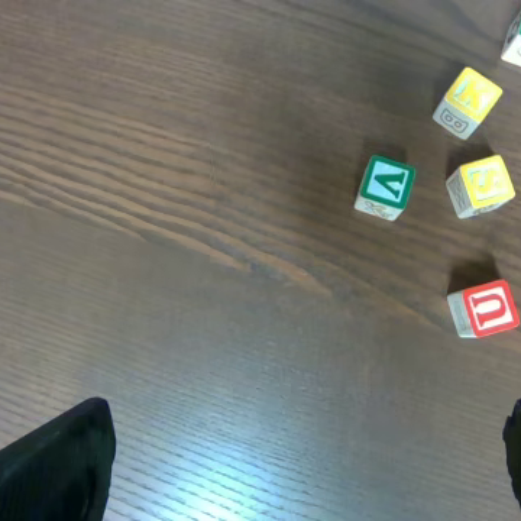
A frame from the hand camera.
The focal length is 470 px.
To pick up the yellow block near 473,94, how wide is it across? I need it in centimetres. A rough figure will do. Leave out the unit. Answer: 3
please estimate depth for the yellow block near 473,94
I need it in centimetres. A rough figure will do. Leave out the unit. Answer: 31
